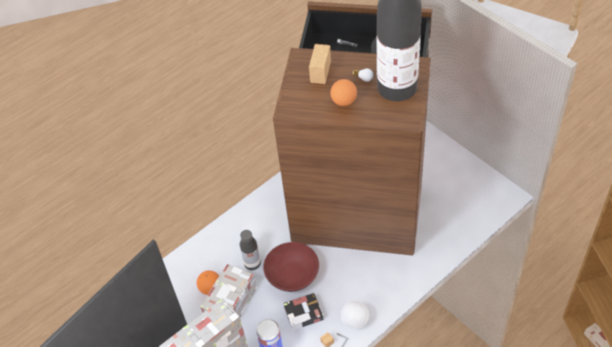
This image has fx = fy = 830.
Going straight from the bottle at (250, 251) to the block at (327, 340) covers 29cm.
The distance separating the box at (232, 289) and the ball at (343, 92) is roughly 58cm.
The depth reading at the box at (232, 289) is 202cm.
